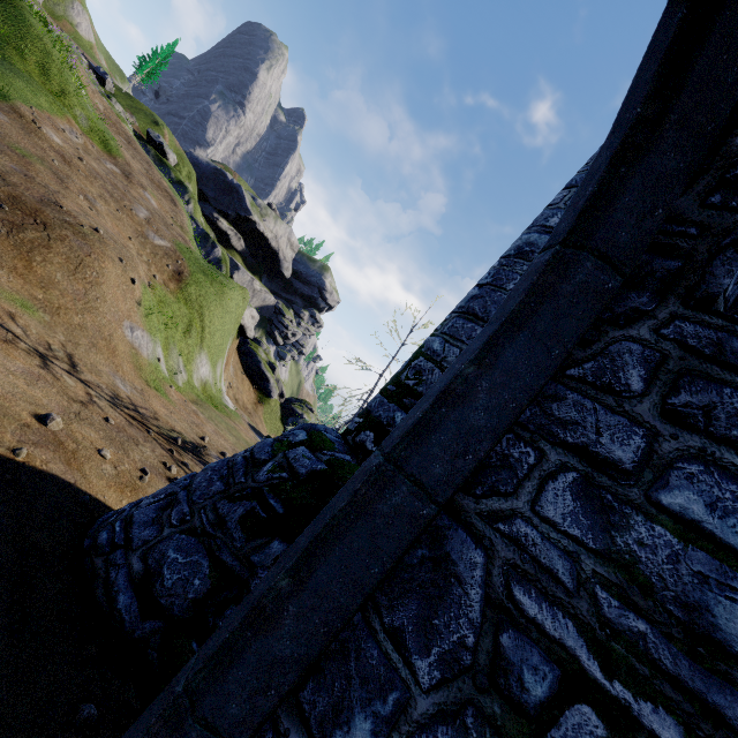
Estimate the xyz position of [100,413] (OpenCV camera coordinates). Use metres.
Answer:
(-5.70, 0.94, 7.84)

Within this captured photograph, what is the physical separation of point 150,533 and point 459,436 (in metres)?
4.12

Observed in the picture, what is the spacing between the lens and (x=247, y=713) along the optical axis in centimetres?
159

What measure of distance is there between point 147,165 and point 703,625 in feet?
140

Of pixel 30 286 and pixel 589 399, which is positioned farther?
pixel 30 286

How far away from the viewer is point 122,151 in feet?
91.7

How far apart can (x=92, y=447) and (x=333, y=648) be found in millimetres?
6406

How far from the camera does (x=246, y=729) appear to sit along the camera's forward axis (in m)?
1.58

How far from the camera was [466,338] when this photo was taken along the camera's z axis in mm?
5340

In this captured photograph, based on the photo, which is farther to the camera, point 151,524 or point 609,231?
point 151,524

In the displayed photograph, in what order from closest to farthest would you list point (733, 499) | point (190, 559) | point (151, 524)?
point (733, 499) < point (190, 559) < point (151, 524)

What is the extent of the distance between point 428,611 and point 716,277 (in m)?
1.98

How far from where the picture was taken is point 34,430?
5.30m

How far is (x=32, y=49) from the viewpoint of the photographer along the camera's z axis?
22.4 meters

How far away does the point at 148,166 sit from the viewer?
3316cm

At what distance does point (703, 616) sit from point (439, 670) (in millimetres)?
954

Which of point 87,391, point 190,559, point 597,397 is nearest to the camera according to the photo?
point 597,397

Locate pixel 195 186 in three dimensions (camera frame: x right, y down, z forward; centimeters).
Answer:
(-2744, -2890, 5834)

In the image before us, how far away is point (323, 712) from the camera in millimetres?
1574

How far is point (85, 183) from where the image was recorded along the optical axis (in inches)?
691

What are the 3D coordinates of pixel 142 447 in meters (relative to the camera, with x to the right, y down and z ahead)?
(-4.89, 1.70, 7.96)

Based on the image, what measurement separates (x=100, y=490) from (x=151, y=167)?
126ft

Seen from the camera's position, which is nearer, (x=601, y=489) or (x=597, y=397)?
(x=601, y=489)
